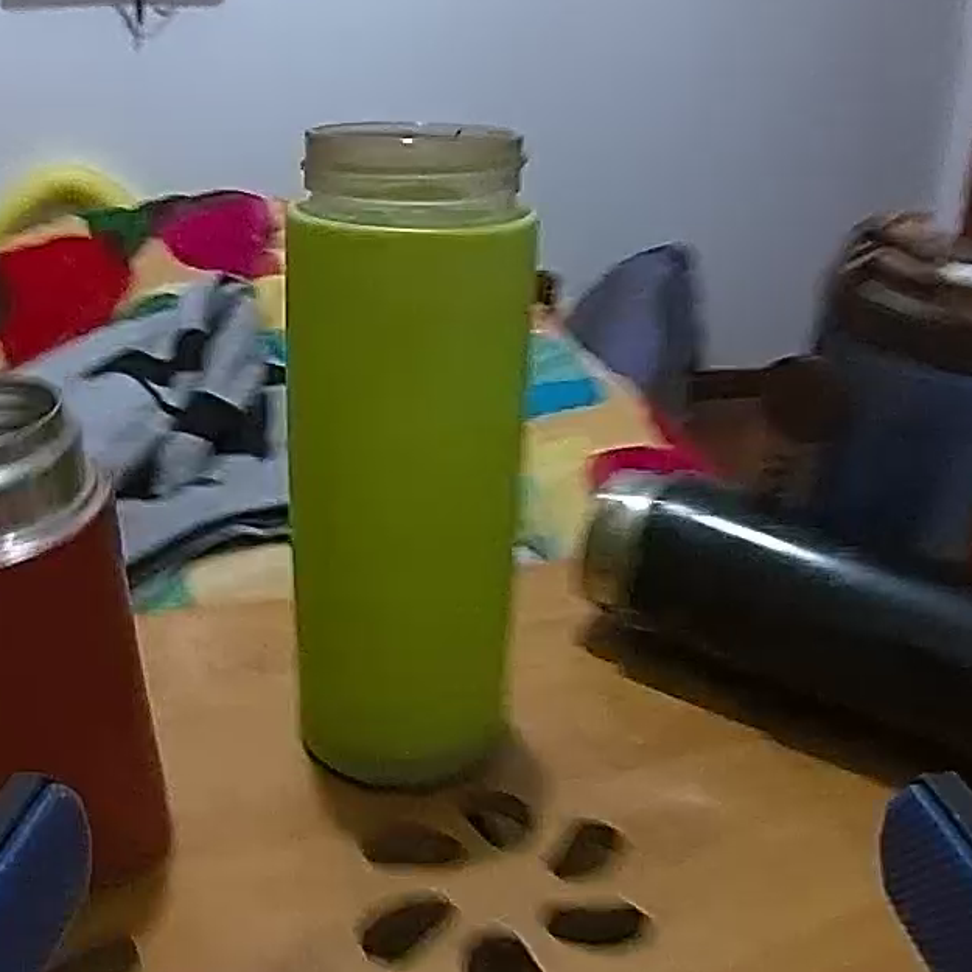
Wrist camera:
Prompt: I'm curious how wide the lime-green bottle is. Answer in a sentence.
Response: The estimated width of the lime-green bottle is 6 centimeters.

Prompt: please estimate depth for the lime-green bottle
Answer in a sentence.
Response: In camera coordinates, the lime-green bottle has a depth of 20 centimeters.

